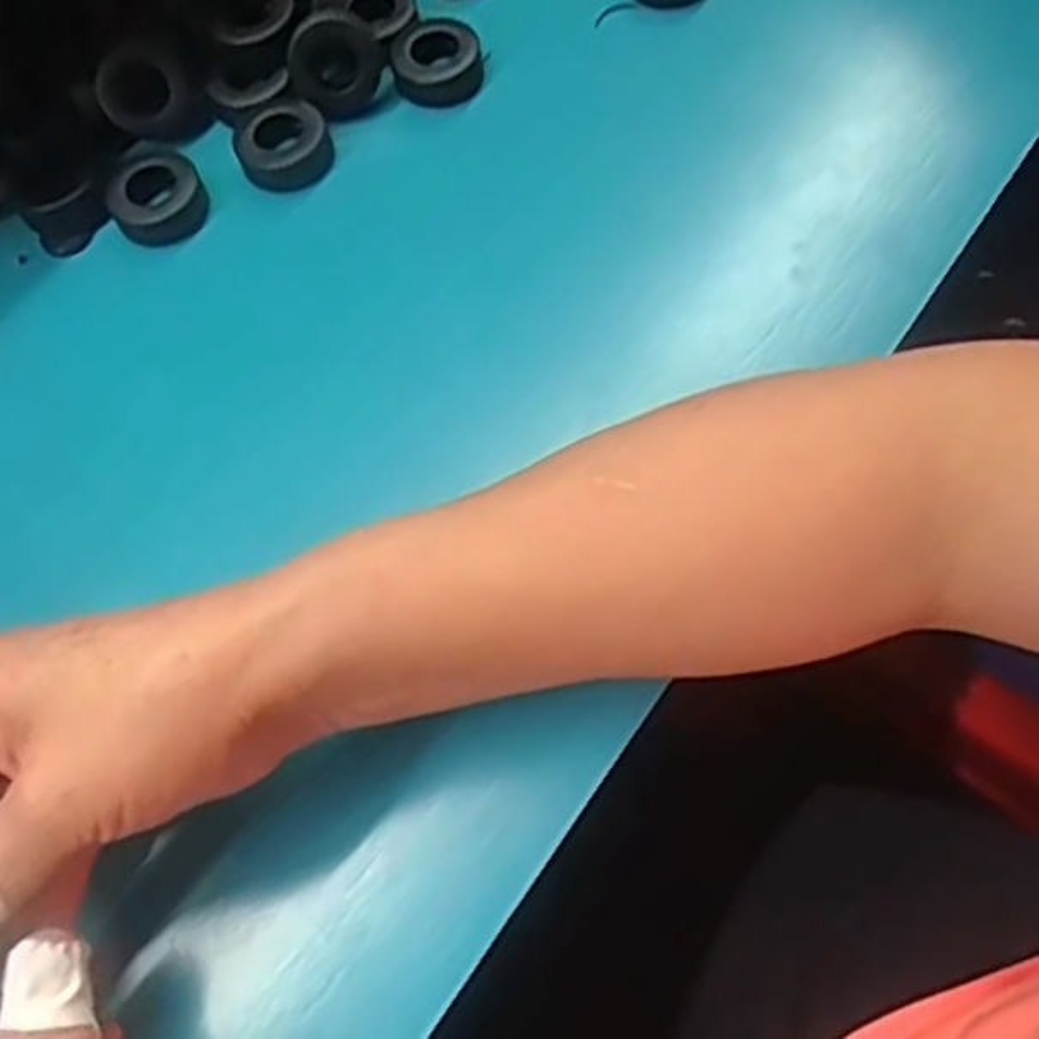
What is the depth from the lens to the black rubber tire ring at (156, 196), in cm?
45.0
